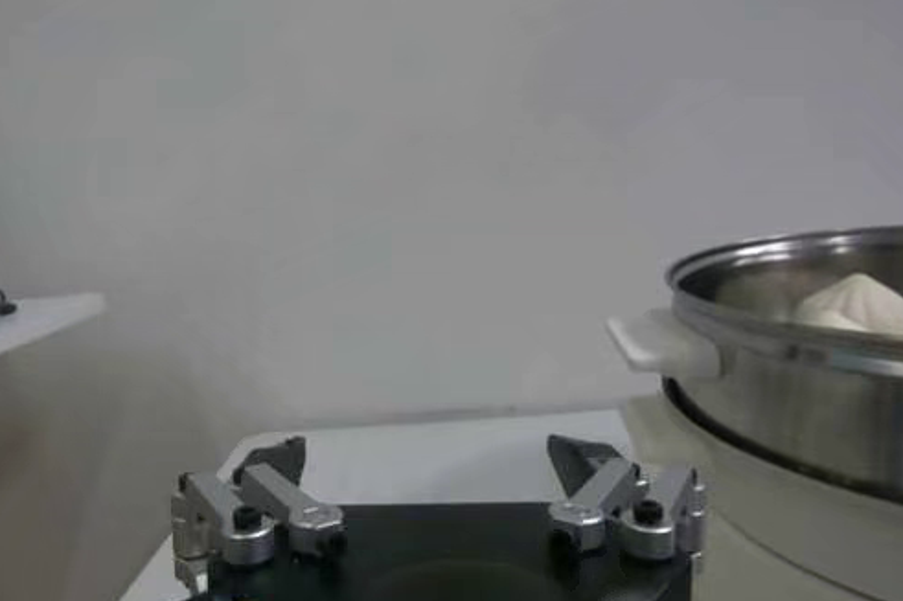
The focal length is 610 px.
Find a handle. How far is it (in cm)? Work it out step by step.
Location: (662, 348)
Endpoints: (617, 343), (714, 343)
Size in pixels = 714 − 617 = 97 px
Physical size ≈ 5.2 cm
Distance from the camera = focal length × physical size ÷ size in pixels = 610 × 5.2 ÷ 97 = 32.7 cm
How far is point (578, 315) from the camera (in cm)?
70.4
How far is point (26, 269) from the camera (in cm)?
76.9
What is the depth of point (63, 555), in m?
0.861
